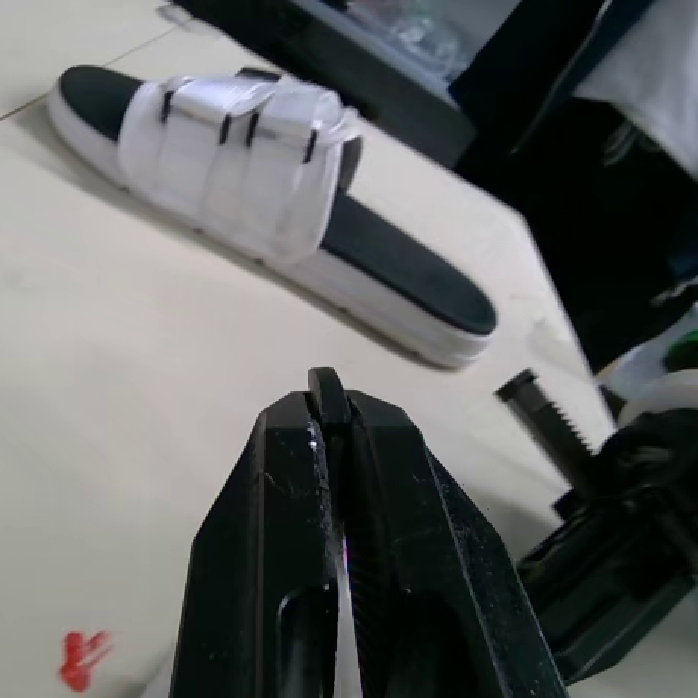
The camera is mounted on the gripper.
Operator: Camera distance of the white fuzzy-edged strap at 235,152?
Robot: 27.0 centimetres
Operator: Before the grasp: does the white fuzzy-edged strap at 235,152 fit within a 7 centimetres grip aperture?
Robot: no
